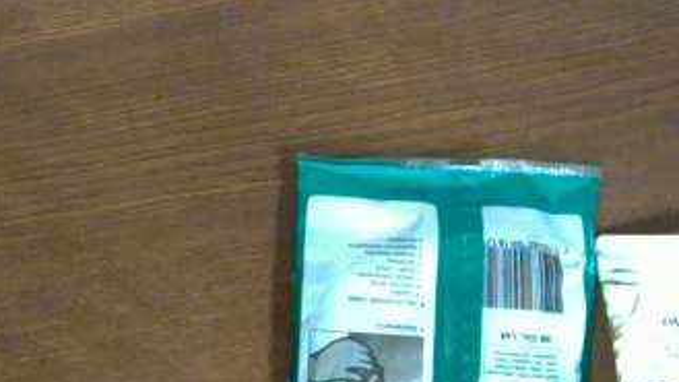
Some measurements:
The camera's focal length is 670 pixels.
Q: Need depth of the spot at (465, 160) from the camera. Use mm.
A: 342 mm
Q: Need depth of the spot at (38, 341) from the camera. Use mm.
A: 317 mm
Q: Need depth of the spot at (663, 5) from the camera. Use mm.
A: 363 mm
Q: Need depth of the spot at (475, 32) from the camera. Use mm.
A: 358 mm
